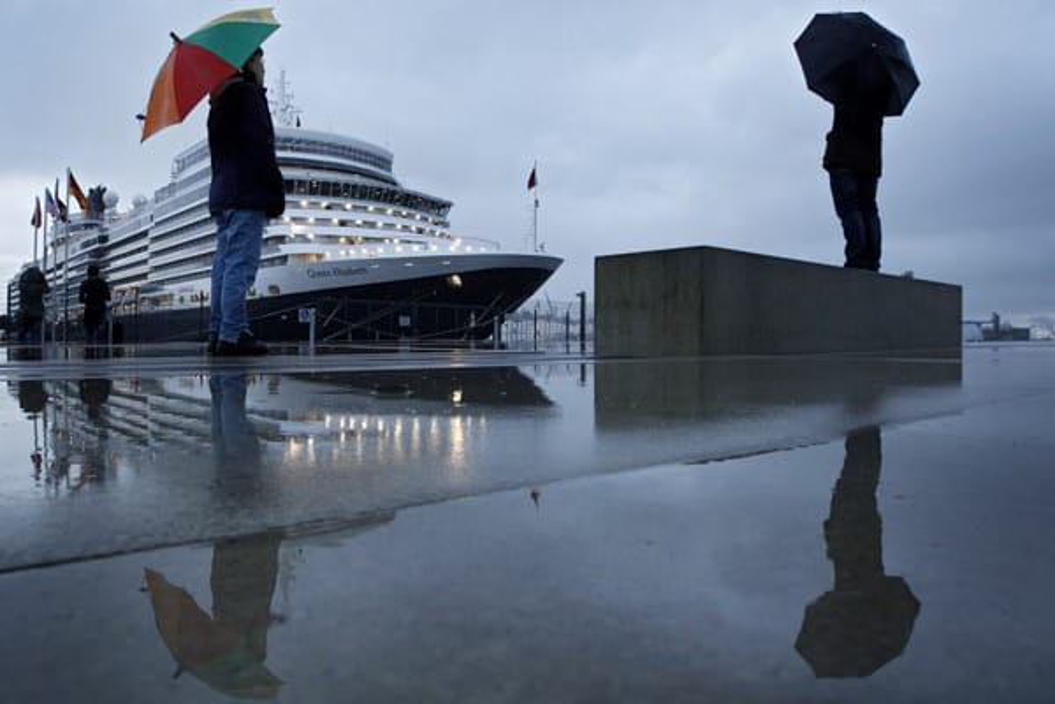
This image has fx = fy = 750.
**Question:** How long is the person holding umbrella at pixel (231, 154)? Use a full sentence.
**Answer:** I'd put the person holding umbrella at pixel (231, 154) at 1.81 m.

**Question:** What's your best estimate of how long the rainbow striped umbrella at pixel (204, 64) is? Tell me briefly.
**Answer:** About 0.92 m, I think.

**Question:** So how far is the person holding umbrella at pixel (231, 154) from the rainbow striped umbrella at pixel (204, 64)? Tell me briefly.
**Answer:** 0.46 m

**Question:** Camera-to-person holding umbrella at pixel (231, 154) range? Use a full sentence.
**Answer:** The person holding umbrella at pixel (231, 154) sits about 4.00 m away.

